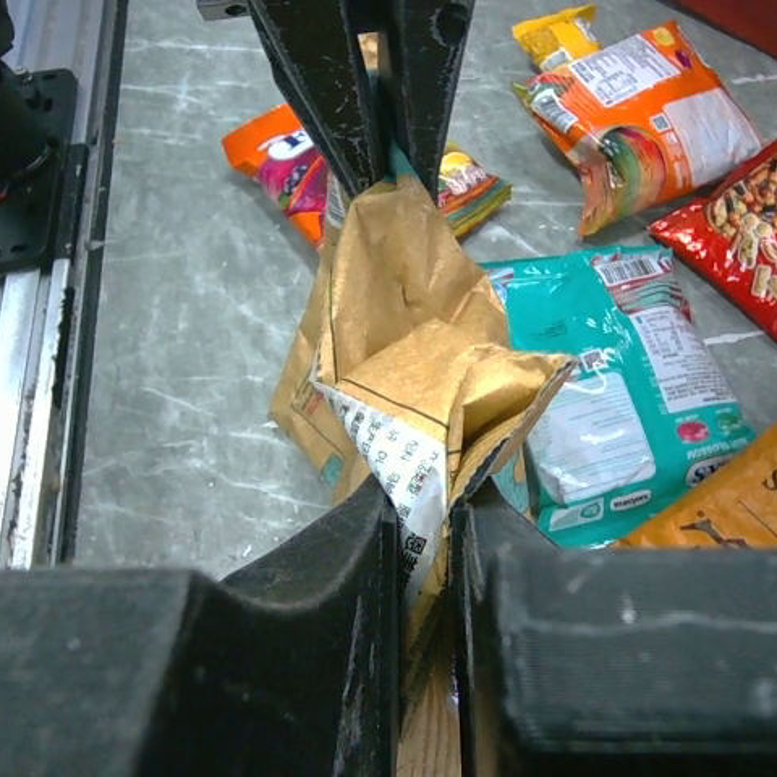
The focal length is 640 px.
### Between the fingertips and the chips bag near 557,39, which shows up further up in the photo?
the chips bag near 557,39

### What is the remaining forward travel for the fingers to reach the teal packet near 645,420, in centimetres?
11.1

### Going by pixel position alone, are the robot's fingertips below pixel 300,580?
no

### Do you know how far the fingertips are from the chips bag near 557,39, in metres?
0.433

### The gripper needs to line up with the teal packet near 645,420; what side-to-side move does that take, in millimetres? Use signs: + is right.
+97

